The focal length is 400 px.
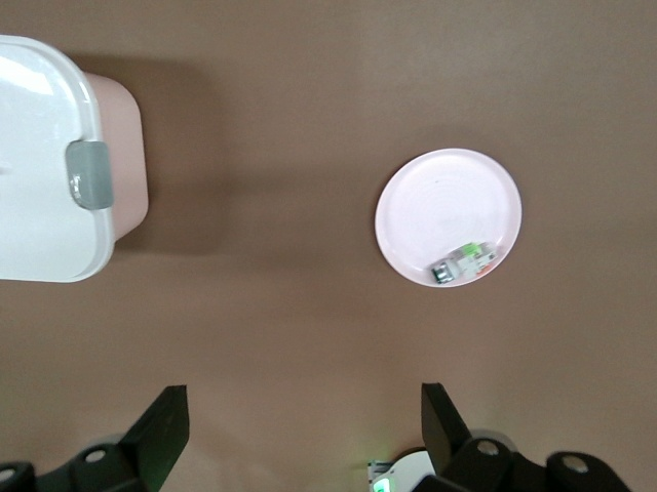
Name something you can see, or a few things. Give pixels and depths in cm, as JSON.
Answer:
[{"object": "pink plate", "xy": [448, 196], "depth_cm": 51.5}, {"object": "component", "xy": [463, 262], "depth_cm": 51.0}, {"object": "box", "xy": [42, 155], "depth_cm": 38.0}]

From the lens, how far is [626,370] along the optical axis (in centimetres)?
58.2

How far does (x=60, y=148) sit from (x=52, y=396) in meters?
0.505

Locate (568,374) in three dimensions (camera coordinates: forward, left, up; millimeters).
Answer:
(591, -356, -191)

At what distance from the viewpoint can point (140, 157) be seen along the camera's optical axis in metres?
0.508

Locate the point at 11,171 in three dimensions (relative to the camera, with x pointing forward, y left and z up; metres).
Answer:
(0.388, 0.314, 0.075)

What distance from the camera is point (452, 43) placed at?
46.2cm

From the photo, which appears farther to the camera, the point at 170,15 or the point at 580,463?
the point at 170,15

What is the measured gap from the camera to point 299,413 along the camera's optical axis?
64.7 cm

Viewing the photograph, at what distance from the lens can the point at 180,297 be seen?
59.4 cm

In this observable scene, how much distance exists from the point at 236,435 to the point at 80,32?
0.632 metres

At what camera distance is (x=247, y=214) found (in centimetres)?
54.6

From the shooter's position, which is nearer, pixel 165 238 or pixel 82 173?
pixel 82 173

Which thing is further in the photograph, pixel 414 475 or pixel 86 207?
pixel 414 475

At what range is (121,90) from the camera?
1.551 feet

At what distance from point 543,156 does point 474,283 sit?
18.7cm

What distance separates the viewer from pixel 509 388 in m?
0.606

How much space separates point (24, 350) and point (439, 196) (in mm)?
696
